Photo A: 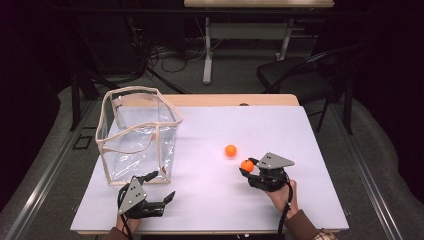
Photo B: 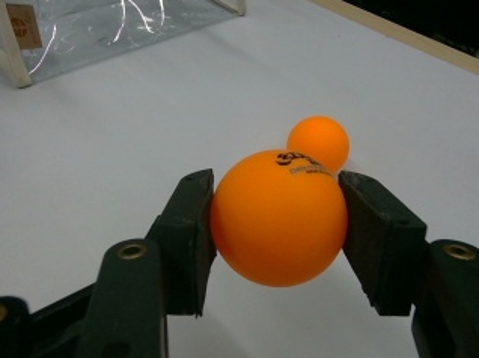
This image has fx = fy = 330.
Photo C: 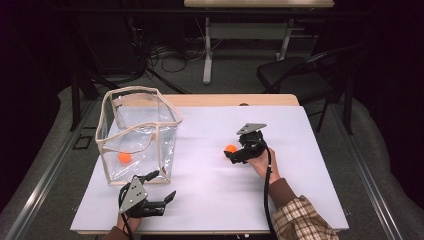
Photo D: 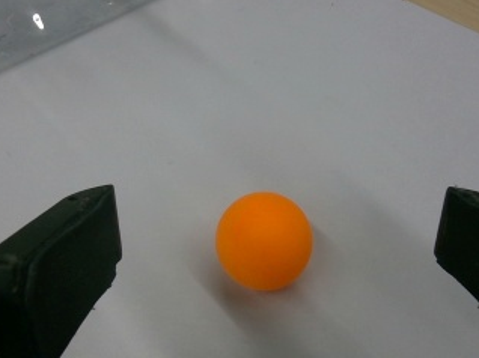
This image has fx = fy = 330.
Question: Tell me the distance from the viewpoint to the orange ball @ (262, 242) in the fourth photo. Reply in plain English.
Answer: From where the picture was taken, the orange ball @ (262, 242) in the fourth photo is about 118 millimetres away.

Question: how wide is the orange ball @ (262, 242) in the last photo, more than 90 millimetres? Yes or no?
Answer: no

